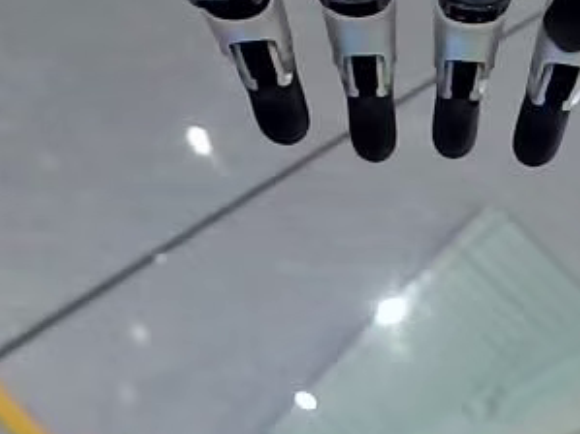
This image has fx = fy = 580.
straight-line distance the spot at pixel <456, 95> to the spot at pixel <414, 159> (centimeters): 66.3
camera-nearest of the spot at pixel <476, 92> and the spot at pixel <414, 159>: spot at pixel <476, 92>
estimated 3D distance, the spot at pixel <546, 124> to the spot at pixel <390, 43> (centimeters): 4.8
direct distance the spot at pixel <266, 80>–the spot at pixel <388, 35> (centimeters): 3.5
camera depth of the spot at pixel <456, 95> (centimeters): 17.5
